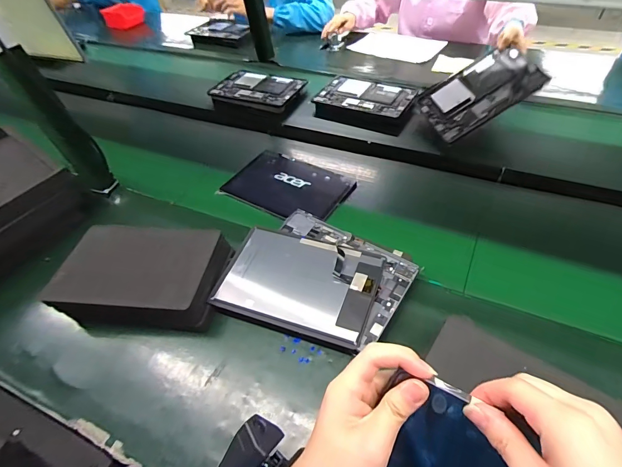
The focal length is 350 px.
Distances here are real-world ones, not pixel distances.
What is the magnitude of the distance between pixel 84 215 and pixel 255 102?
0.502 m

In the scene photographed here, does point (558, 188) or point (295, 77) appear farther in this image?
point (295, 77)

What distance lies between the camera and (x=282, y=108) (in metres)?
0.991

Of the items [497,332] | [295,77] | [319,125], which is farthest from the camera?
[295,77]

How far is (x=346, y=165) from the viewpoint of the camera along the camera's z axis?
81.0cm

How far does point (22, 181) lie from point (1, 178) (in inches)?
2.92

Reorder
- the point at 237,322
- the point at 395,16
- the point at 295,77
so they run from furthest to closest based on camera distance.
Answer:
the point at 395,16, the point at 295,77, the point at 237,322

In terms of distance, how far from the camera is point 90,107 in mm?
719

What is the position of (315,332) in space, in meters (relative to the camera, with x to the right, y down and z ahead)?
(0.009, 0.151, 0.542)

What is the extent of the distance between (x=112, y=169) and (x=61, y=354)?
15.43 inches

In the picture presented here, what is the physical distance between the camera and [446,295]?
0.550 meters

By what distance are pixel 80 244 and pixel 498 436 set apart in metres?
0.697

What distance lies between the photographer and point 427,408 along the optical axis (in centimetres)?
44.4

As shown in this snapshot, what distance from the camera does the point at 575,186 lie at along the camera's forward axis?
2.223 ft

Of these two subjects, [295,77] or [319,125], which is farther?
[295,77]

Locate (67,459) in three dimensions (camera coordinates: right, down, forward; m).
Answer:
(-0.379, 0.356, 0.600)

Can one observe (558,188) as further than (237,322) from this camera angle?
Yes

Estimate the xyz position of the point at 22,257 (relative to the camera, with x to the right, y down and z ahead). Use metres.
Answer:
(-0.567, 0.048, 0.766)

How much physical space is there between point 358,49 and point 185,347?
1.202 m

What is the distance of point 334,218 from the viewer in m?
0.701

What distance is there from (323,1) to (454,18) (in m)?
0.489

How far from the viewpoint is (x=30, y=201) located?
2.411ft

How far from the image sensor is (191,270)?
1.865ft
